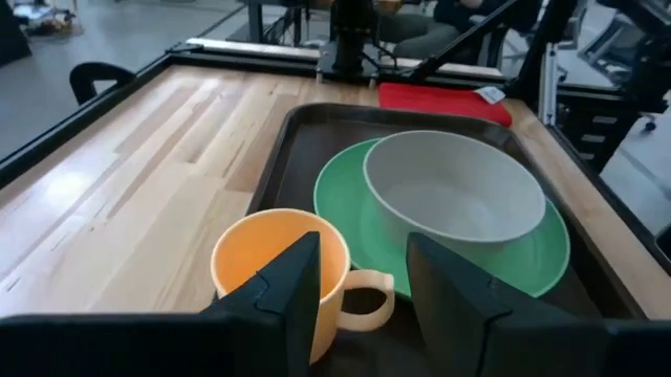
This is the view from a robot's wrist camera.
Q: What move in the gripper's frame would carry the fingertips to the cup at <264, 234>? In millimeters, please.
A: 64 millimetres left, 58 millimetres down, 124 millimetres forward.
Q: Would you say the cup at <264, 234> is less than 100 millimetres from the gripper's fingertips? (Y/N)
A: N.
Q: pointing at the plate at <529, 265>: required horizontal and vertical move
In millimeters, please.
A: 169 millimetres right, 118 millimetres down.
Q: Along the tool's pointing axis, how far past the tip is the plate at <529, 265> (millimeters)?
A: 178 millimetres.
